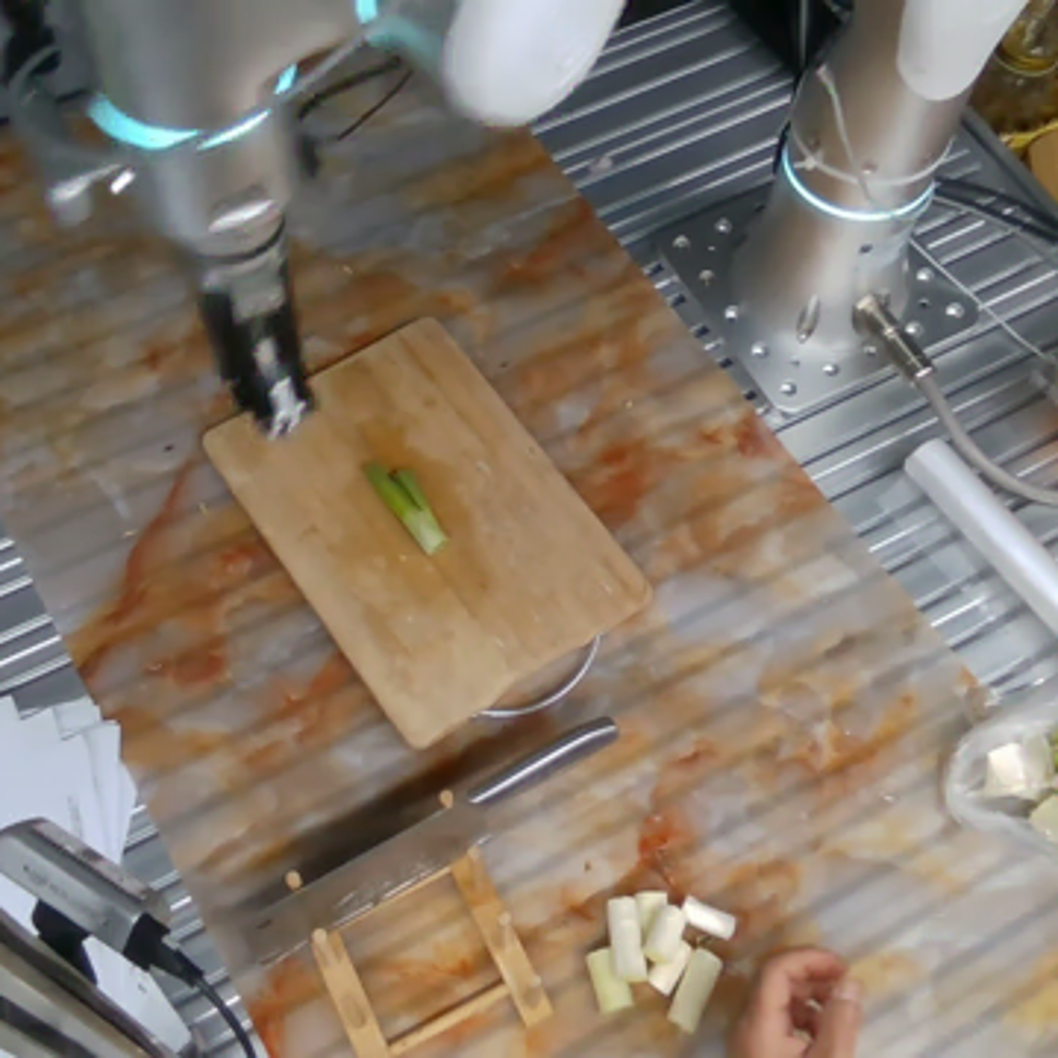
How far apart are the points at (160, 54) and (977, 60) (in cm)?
60.0
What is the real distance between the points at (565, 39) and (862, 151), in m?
0.463
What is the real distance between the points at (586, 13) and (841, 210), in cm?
50.7
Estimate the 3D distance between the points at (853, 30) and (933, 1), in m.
0.090
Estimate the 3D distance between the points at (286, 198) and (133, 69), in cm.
12.3
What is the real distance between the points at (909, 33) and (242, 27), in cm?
48.9
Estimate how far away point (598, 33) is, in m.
0.642
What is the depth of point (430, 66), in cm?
63.6
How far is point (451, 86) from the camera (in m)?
0.635
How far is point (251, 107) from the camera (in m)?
0.670
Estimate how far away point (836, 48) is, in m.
0.992
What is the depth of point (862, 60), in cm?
96.6
